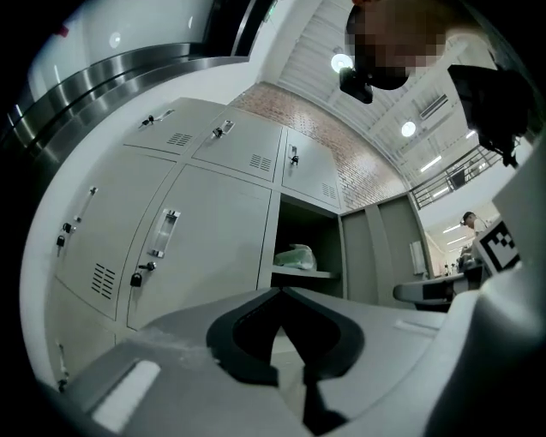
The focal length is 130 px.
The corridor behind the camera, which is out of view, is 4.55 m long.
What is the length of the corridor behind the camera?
The corridor behind the camera is 4.55 m long.
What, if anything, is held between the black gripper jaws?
The gripper doesn't appear to be holding anything.
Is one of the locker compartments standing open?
Yes, one is open.
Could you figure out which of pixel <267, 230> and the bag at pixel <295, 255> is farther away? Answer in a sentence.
Comparing pixel <267, 230> with the bag at pixel <295, 255>, the object at greater depth is the bag at pixel <295, 255>.
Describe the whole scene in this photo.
A wide-angle view looks past a black gripper at a bank of pale grey metal lockers, one of which is open with a plastic-wrapped item on its shelf. Behind them are a brick wall and a high white ceiling with bright lights. A person is visible in the background on the right, and a blurred-out face is at the top.
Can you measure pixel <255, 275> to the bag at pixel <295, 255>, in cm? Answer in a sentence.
The direct distance between pixel <255, 275> and the bag at pixel <295, 255> works out to 19 centimetres.
